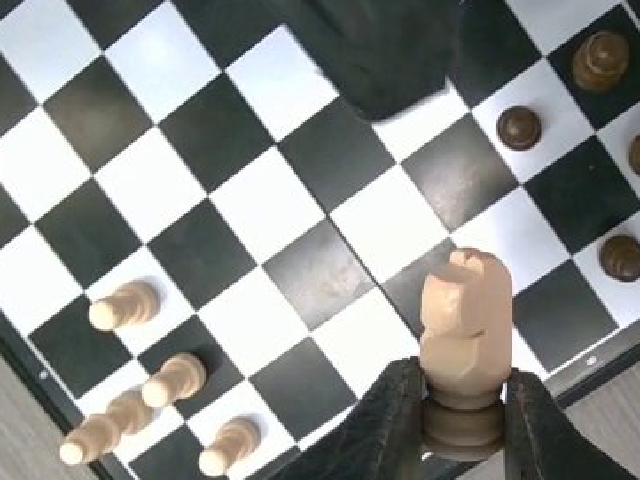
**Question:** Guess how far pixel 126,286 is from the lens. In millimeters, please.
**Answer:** 304

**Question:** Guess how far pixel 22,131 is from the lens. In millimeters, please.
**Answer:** 316

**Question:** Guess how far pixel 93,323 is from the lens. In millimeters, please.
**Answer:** 288

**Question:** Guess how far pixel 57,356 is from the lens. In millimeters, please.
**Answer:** 323

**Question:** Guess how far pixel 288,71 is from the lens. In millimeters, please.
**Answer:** 286

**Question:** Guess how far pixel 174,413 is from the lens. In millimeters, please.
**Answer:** 313

